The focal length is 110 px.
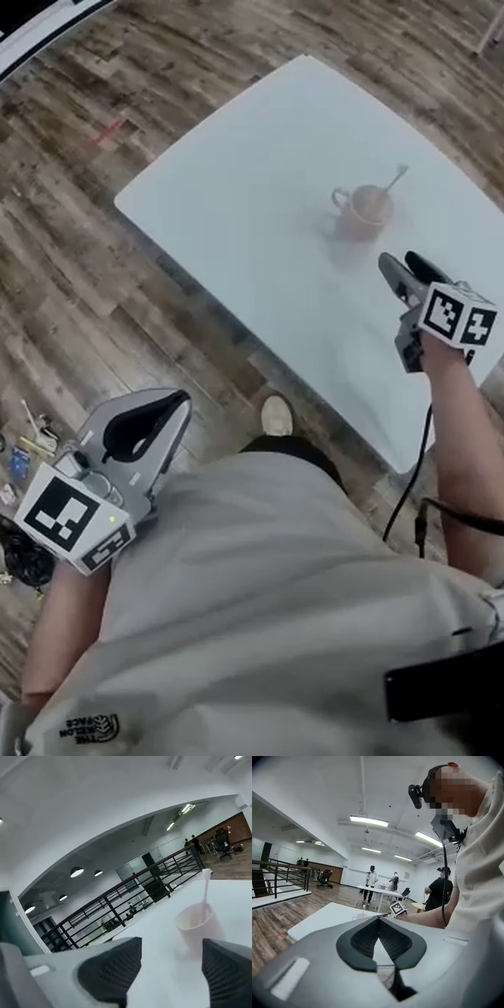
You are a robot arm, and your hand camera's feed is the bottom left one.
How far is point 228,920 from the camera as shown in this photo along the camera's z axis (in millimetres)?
194

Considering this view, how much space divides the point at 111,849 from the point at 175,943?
6.222 metres

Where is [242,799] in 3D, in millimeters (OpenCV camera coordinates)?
(4034, -3351, 2078)

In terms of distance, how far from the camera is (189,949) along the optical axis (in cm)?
20.9

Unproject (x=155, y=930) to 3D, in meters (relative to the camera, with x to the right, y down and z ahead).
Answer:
(0.100, 0.185, 0.394)

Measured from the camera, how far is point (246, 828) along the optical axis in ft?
8.400

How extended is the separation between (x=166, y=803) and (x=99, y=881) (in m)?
5.195

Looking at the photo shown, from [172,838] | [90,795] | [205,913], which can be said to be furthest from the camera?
[172,838]

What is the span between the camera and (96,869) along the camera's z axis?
6.382 meters

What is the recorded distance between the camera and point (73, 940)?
259.5cm

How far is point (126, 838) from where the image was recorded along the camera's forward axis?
599.3 cm

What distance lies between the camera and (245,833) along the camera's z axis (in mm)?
2739

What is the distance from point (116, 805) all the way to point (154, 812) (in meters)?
0.904

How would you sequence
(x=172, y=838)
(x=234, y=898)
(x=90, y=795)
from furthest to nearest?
(x=172, y=838) > (x=90, y=795) > (x=234, y=898)

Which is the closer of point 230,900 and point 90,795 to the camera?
point 230,900

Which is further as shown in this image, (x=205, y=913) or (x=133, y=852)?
(x=133, y=852)

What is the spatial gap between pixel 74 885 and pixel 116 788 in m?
5.435

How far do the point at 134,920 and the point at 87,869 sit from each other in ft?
15.464

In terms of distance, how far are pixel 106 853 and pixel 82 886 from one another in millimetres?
2214

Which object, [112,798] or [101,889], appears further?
[101,889]

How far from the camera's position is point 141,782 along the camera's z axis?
2.315m

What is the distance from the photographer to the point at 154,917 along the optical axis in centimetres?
50.0

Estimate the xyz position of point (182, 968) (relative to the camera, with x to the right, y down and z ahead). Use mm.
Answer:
(103, 187, 179)
